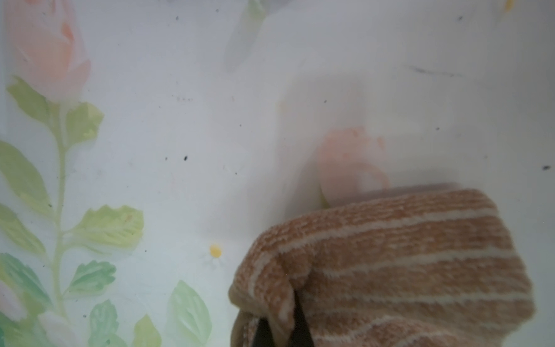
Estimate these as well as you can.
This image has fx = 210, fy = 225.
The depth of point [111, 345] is 0.16 m.
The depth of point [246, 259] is 0.09 m.
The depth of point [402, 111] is 0.09 m.
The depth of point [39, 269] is 0.15 m.
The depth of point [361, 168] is 0.10 m.
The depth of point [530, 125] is 0.08 m.
